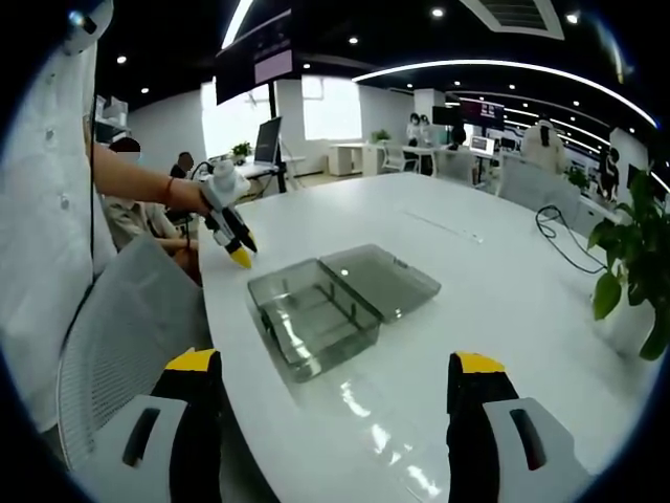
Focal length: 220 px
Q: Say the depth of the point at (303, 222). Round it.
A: The point at (303, 222) sits about 60 centimeters away.
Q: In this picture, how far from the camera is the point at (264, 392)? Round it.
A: The camera is 20 centimeters from the point at (264, 392).
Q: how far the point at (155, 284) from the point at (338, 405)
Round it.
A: They're about 30 centimeters apart.
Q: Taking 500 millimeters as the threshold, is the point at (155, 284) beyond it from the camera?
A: no
